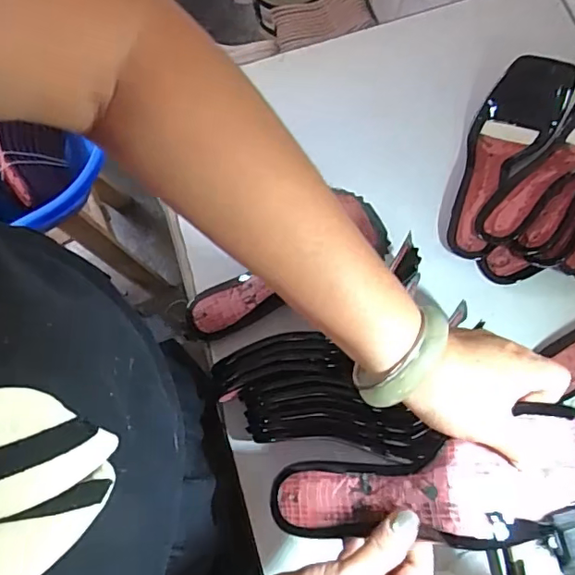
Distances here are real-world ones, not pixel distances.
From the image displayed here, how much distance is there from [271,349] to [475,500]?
0.235 meters

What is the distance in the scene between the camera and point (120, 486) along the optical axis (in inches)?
10.61

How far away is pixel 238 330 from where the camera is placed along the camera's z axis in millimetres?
552

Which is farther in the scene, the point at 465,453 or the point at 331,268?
the point at 465,453

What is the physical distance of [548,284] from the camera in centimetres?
55.1

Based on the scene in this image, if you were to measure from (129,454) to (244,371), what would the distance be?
0.225 meters

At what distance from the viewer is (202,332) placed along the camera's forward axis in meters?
0.549

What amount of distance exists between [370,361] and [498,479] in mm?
117

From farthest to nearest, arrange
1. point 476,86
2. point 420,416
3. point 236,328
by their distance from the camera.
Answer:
point 476,86 > point 236,328 > point 420,416

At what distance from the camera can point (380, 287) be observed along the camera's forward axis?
0.963 feet

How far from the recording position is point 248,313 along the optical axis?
1.780 feet

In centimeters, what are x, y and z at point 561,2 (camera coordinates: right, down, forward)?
(32.3, -33.6, 62.4)

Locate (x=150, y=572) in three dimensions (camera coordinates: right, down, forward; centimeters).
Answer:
(-7.9, 16.4, 30.5)

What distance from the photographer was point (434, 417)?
0.307m

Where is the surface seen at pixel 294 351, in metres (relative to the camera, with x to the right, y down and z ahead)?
(0.007, 0.061, 0.499)

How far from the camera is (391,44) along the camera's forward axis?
0.646 meters

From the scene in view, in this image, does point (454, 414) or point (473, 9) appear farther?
point (473, 9)

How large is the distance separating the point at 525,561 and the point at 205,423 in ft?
1.000

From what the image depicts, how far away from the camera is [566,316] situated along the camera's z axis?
536mm

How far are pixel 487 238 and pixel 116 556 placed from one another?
1.451ft

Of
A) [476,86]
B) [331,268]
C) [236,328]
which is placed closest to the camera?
[331,268]

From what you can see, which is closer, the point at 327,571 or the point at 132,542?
the point at 132,542

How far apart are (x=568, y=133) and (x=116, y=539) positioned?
568 millimetres
